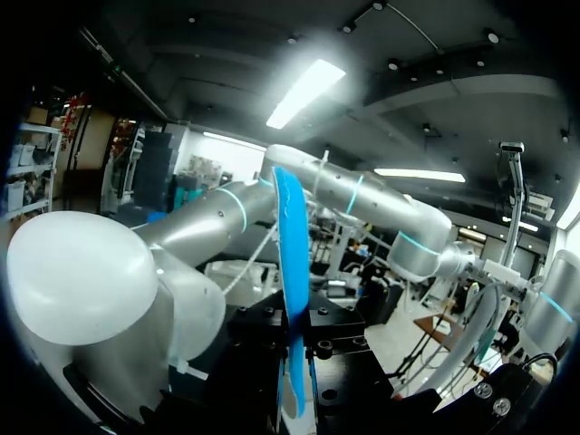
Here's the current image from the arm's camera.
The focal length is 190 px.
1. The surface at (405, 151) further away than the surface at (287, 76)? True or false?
True
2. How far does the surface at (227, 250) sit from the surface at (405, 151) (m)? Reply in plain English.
My estimate is 3.77 meters.
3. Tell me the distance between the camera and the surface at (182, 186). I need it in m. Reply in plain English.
Roughly 1.62 meters from the viewpoint.
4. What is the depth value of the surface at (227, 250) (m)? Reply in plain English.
That's 1.32 meters.
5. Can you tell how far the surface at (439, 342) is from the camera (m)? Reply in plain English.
The surface at (439, 342) sits about 0.77 meters away.
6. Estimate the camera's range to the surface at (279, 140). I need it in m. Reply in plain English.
4.53 meters from the camera.
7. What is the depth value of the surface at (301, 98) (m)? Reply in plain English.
I'd say 1.75 meters.
